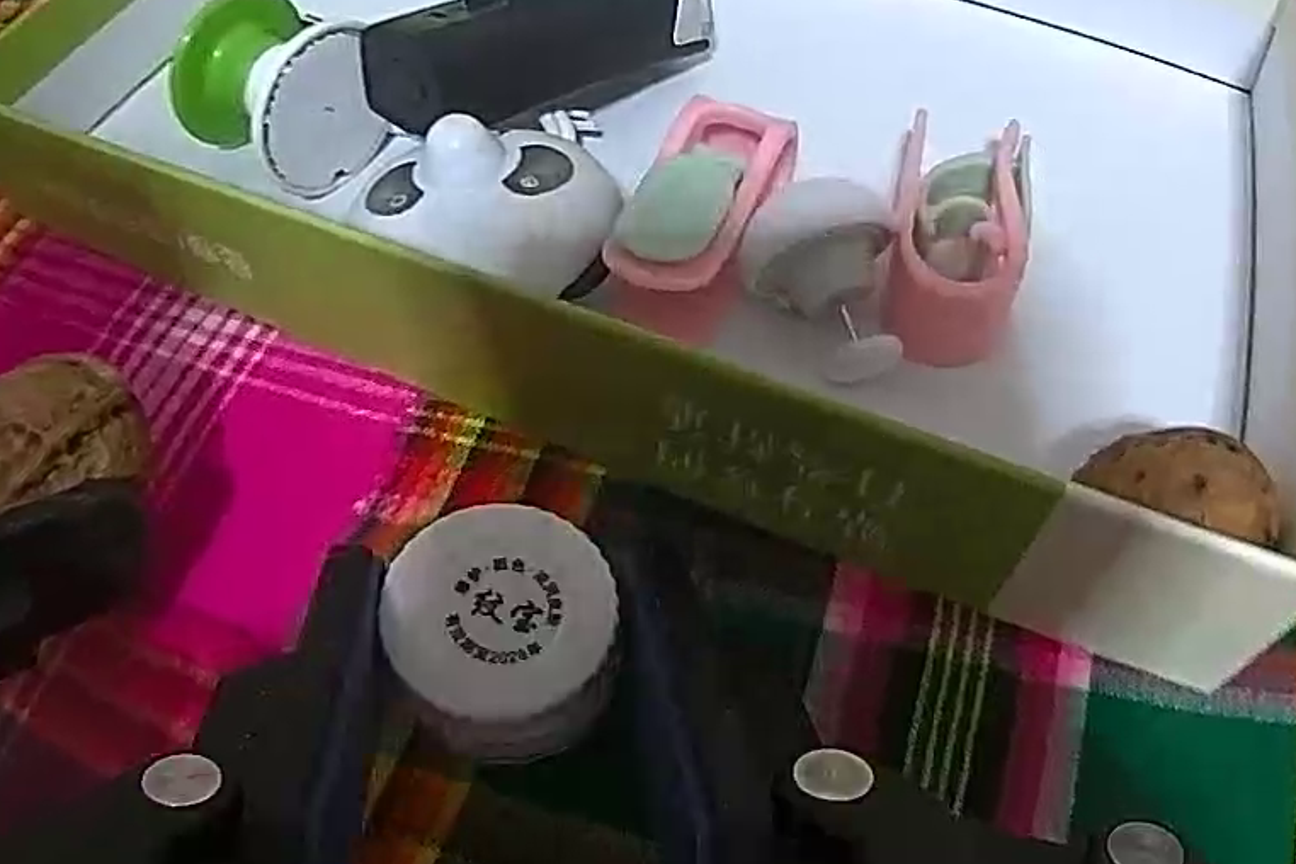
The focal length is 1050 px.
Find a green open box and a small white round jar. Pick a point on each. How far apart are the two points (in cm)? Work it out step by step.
Green open box: pixel (670, 410), depth ≈ 13.1 cm
Small white round jar: pixel (500, 606), depth ≈ 11.1 cm
Difference in the image plane ≈ 2.9 cm
Depth difference = 13.1 − 11.1 = 2.0 cm
Straight-line distance = √(difference in the image plane² + depth difference²) = √(2.9² + 2.0²) = 3.5 cm
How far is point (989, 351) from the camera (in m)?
0.15
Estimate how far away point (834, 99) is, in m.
0.20
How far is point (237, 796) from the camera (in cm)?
7.7
